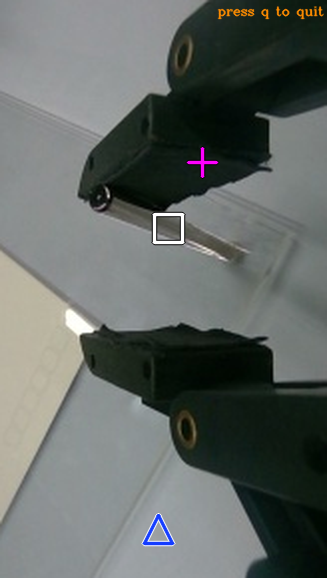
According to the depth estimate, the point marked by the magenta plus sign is three inches from the camera.
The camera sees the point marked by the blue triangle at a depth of six inches.
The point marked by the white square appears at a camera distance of four inches.
